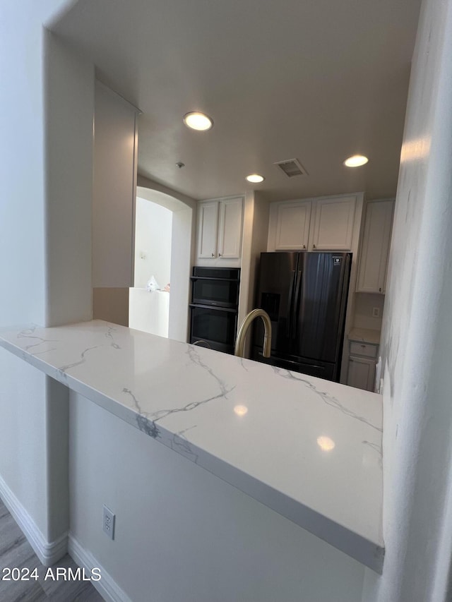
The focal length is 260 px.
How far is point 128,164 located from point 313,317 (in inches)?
79.0

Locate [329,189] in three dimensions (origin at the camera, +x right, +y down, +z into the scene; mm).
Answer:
(1017, -1096, 2588)

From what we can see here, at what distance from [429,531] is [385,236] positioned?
2.98m

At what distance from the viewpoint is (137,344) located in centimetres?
97

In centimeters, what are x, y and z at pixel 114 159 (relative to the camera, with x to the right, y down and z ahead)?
(-57, -72, 134)

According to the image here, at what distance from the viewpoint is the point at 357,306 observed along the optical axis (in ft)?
10.3

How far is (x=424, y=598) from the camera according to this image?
11.5 inches

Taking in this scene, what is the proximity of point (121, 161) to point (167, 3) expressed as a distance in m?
0.67

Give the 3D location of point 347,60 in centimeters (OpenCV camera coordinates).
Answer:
(49, -96, 105)

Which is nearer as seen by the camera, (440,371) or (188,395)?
(440,371)

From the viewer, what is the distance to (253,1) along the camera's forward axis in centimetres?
85

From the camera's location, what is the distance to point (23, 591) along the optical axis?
109cm

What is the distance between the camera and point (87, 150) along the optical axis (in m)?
1.14

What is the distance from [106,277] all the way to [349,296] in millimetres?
2289

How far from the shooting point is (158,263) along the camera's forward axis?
17.3 ft

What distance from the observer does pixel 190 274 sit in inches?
129

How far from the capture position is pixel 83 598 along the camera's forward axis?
1.07 m

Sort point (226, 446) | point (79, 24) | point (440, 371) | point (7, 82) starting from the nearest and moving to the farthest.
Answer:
point (440, 371)
point (226, 446)
point (79, 24)
point (7, 82)

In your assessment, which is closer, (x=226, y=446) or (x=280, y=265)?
(x=226, y=446)

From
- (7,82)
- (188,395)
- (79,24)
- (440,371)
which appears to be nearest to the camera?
(440,371)

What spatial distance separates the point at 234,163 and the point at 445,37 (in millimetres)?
2028

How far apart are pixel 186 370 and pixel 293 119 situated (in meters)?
1.49

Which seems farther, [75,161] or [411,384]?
[75,161]
